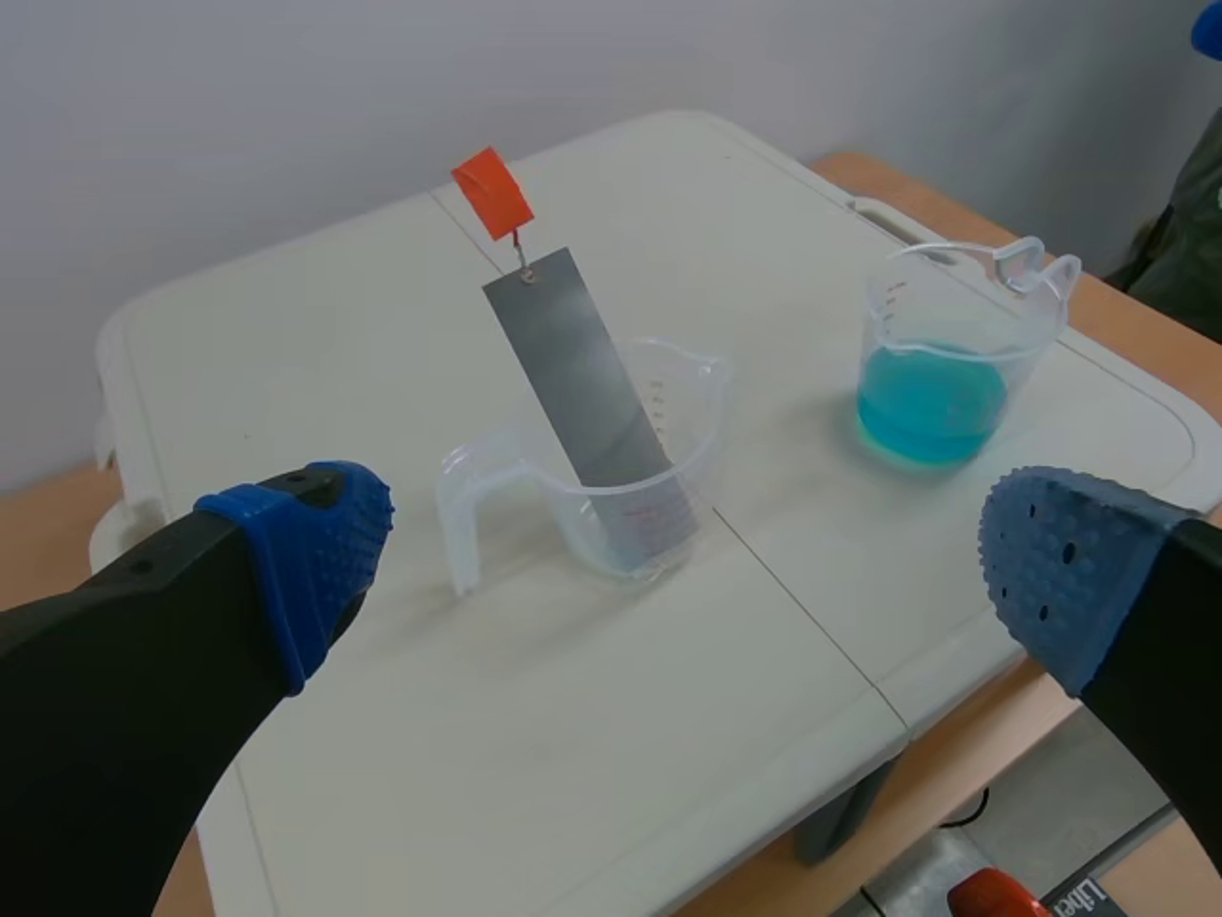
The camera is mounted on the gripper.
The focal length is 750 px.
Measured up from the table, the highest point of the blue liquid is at 71 millimeters.
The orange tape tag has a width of 21 millimeters.
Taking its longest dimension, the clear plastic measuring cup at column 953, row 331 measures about 114 millimeters.
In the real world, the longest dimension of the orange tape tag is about 32 millimeters.
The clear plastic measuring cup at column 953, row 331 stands 86 millimeters high.
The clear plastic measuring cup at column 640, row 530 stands 88 millimeters high.
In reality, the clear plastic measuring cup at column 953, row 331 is 79 millimeters wide.
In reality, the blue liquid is 71 millimeters wide.
